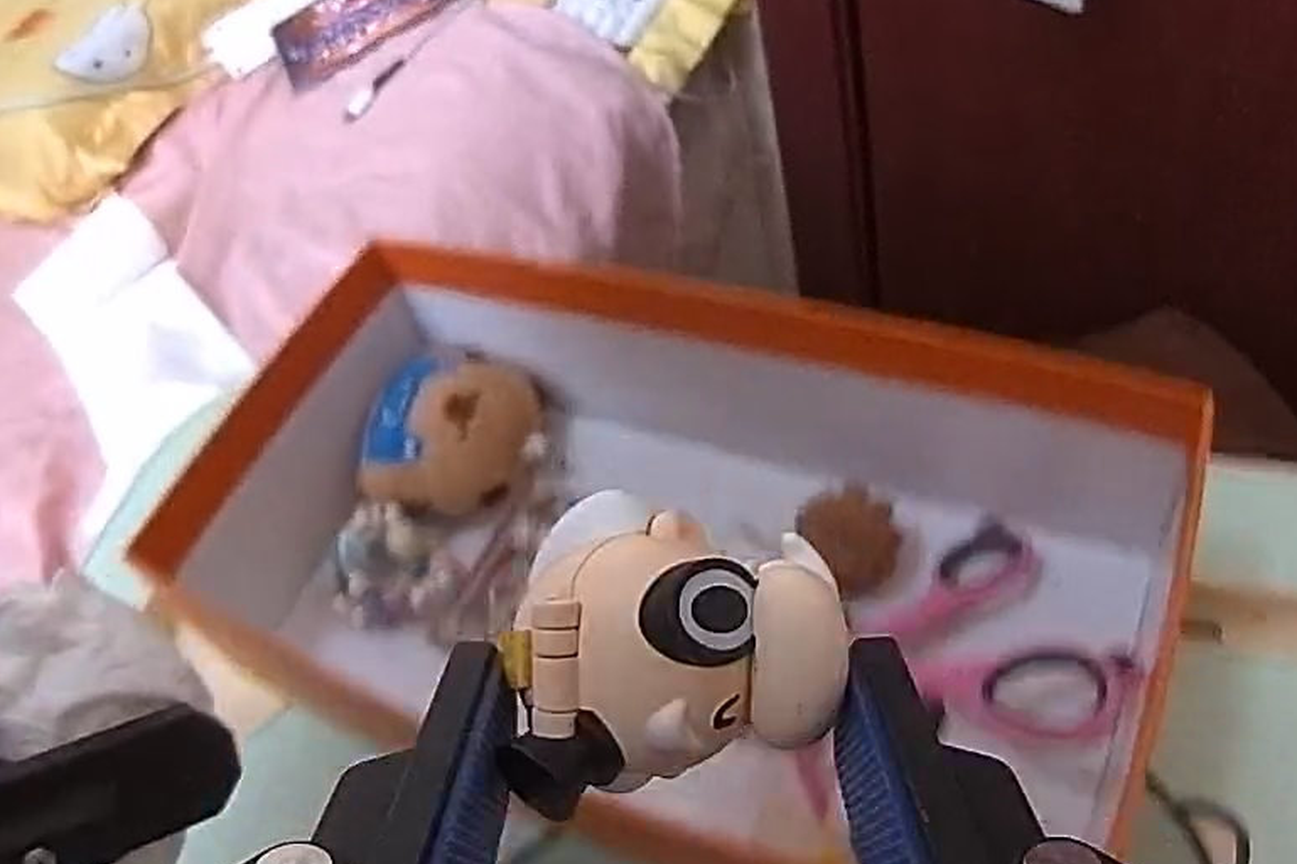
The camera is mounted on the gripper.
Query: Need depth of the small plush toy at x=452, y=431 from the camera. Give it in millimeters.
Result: The depth is 294mm.
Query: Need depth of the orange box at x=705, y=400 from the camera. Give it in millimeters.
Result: The depth is 294mm.
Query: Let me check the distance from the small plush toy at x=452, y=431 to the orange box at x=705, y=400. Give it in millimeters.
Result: Looks like 73mm.
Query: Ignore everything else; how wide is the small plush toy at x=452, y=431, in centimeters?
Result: Somewhere near 5.2cm.
